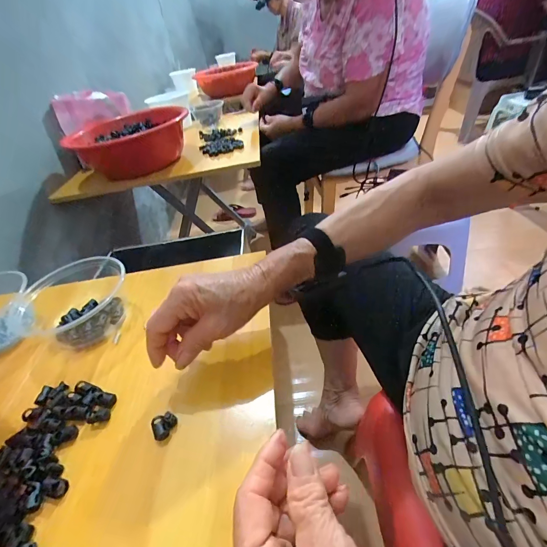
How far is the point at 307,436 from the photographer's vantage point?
0.729m

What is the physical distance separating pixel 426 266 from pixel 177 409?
1075 millimetres

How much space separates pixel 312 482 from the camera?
7.08 inches

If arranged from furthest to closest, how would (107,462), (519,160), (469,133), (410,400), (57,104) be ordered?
(469,133) > (57,104) > (410,400) > (107,462) > (519,160)

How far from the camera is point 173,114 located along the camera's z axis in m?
0.934

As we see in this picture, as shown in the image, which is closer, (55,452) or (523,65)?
(55,452)

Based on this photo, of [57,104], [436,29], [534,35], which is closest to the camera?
[436,29]

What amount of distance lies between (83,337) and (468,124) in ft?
8.057

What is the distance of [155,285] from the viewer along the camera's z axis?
1.505 ft

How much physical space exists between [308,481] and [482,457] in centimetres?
13.9

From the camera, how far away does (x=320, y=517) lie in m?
0.163

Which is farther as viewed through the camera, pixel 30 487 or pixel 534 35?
pixel 534 35

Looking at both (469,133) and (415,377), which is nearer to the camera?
(415,377)

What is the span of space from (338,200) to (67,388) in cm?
93.2

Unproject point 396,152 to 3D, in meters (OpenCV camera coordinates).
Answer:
(0.398, -0.390, 0.974)

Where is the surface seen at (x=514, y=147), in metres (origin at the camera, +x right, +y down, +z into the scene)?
(0.191, -0.100, 0.239)

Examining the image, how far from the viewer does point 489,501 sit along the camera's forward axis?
0.213 metres

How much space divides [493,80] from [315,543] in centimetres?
226.9

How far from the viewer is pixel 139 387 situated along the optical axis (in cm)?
32.1

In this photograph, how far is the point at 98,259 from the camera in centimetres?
42.7

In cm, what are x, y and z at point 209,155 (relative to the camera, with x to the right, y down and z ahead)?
(-18.5, -34.3, 87.7)

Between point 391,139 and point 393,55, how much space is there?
9.57 inches

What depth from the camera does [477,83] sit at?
1630 mm
